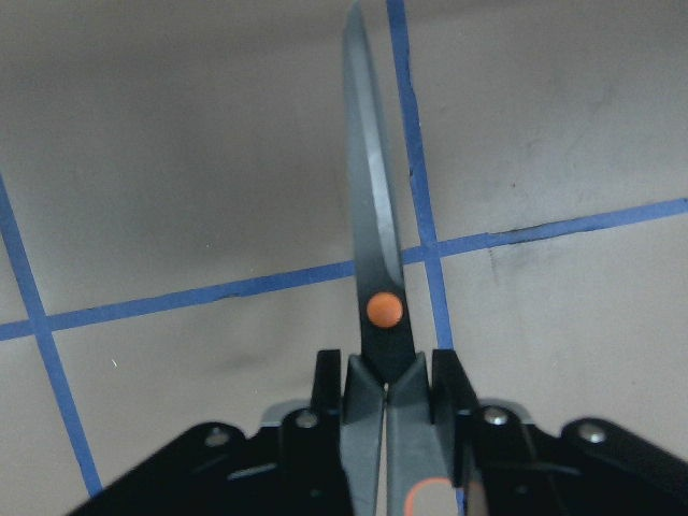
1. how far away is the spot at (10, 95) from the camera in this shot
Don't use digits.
Twenty-seven centimetres
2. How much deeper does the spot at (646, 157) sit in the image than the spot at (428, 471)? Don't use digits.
Seventeen centimetres
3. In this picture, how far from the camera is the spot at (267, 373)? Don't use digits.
Thirty-one centimetres
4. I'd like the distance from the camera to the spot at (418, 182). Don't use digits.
Thirty centimetres
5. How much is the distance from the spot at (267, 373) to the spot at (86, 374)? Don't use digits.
Eleven centimetres
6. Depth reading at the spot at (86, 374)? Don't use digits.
Thirty centimetres
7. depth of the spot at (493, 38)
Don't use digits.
Thirty centimetres
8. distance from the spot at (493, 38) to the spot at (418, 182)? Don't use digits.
Ten centimetres
